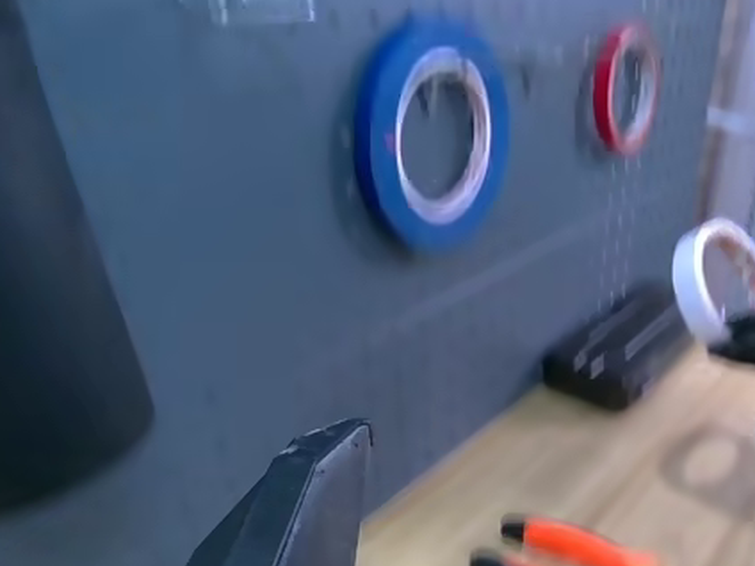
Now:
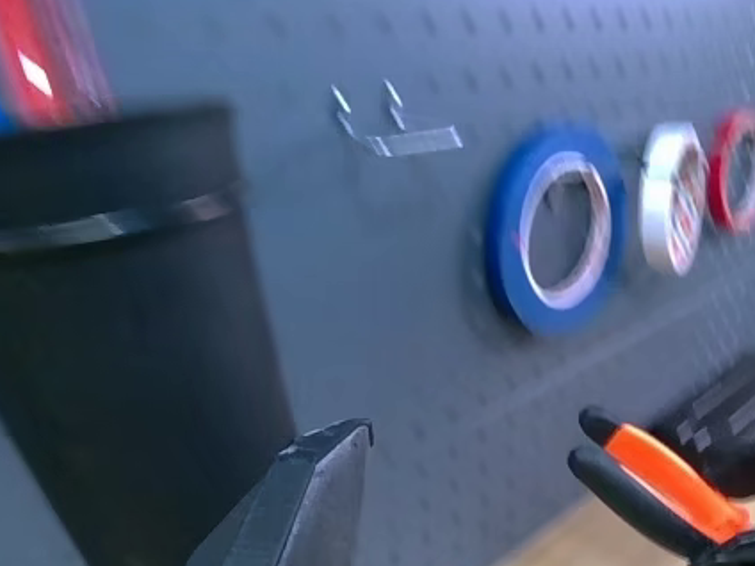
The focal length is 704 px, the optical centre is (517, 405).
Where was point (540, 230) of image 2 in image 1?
[415, 134]
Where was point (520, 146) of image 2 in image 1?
[390, 36]
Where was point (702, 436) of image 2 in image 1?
[597, 365]
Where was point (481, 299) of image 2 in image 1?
[355, 208]
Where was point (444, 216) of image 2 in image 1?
[306, 108]
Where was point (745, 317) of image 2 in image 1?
[636, 246]
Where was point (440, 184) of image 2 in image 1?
[300, 70]
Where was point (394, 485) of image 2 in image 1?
[268, 410]
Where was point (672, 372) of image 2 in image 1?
[564, 300]
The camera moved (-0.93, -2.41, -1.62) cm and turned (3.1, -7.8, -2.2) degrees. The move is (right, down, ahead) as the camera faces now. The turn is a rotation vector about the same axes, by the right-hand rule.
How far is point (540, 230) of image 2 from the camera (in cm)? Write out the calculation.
Match in image 1: (415, 134)
Lens distortion: small
With the camera's turn undone = (415, 134) rotated by (-3.1, 7.8, 2.2) degrees = (522, 177)
Shift in y = 177 - 230 = -53 px
Pixels from centre = 177 - 405 = -228 px
Depth = (focal length × move down - pixels from centre × move ahead) / shift = (704 × (-2.41) - (-228) × (-1.62)) / (-53) = (-1696.64 - 369.36) / (-53) = -2066 / (-53) = 39.0 cm
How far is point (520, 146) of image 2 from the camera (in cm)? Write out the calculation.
Match in image 1: (390, 36)
Lens distortion: small
With the camera's turn undone = (390, 36) rotated by (-3.1, 7.8, 2.2) degrees = (502, 85)
Shift in y = 85 - 146 = -61 px
Pixels from centre = 85 - 405 = -320 px
Depth = (focal length × move down - pixels from centre × move ahead) / shift = (704 × (-2.41) - (-320) × (-1.62)) / (-61) = (-1696.64 - 518.4) / (-61) = -2215.04 / (-61) = 36.3 cm
